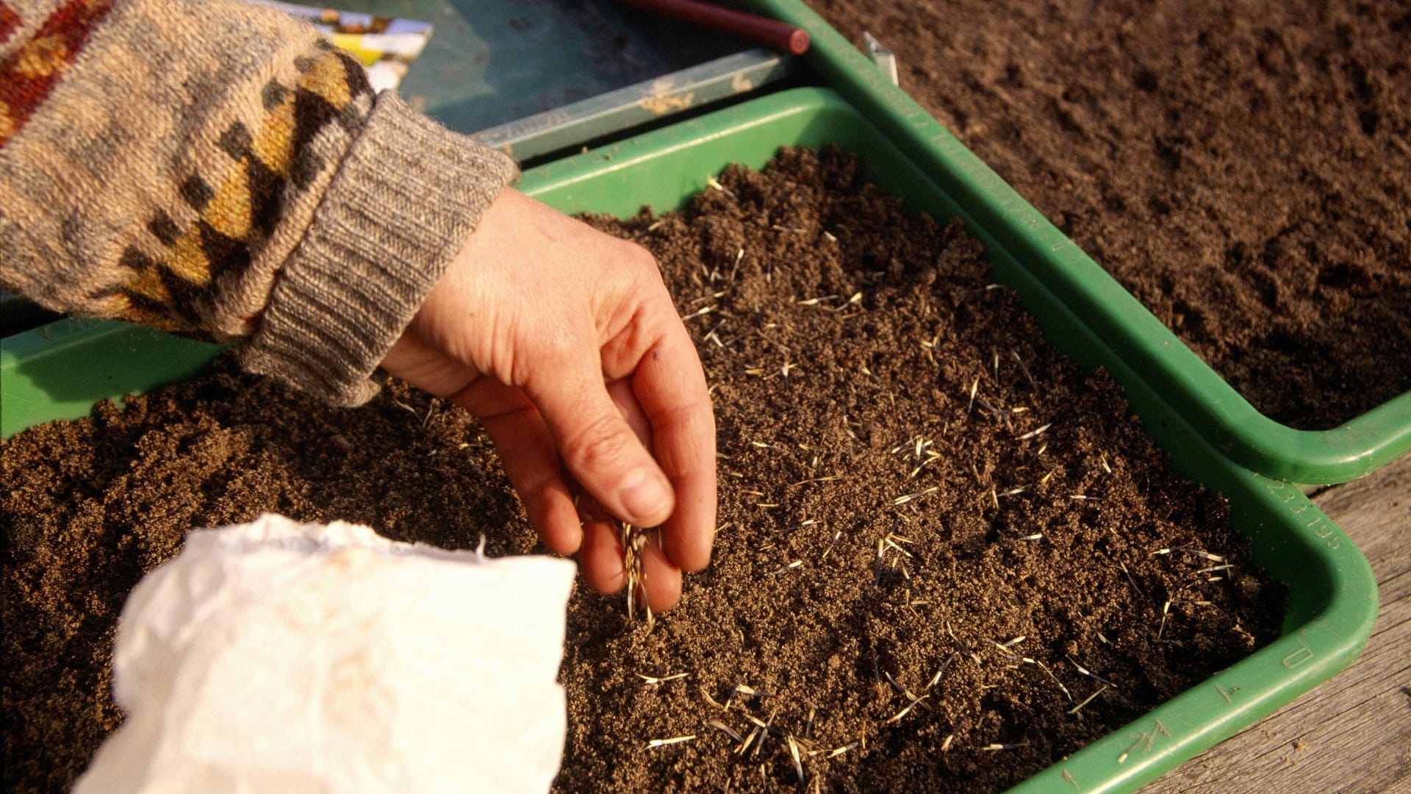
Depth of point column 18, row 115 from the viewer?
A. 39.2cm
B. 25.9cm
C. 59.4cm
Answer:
A
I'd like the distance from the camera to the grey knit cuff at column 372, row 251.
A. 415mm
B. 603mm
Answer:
A
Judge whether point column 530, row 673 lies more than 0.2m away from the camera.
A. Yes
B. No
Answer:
A
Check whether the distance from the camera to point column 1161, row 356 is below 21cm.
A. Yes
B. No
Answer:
B
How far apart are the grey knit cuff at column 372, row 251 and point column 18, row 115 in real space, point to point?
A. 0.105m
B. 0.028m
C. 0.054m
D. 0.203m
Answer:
A
